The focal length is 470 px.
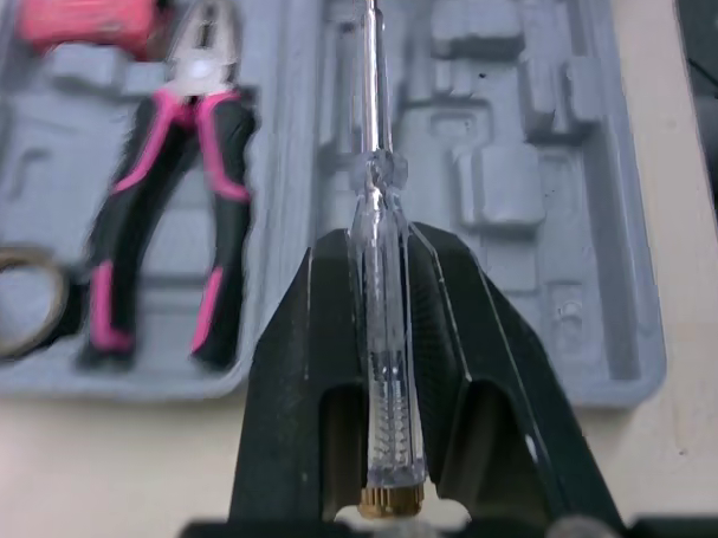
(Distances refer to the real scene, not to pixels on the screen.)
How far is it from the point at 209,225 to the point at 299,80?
6.5 centimetres

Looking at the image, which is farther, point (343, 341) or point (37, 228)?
point (37, 228)

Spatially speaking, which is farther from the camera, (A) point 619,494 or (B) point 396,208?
(A) point 619,494

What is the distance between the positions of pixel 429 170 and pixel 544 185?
0.042 meters

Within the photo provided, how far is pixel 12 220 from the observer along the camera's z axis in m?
0.176

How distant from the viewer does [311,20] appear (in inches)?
7.19

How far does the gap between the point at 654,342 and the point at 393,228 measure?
0.347 feet

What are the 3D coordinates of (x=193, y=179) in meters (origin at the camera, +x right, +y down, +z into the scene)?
(-0.065, -0.035, 0.179)

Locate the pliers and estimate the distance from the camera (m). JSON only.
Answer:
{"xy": [199, 89], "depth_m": 0.174}

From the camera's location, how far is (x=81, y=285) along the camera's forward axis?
0.552ft

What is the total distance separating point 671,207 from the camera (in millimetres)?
171

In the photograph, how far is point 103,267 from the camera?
0.155 meters

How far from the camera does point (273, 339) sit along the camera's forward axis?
0.212 feet

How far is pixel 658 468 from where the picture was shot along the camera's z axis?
144 millimetres

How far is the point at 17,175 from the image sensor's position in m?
0.180

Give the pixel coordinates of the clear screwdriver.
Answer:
[373, 208]

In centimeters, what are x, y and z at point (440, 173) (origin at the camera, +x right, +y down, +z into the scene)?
(3.1, -3.6, 17.4)

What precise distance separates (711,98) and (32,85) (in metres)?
0.285
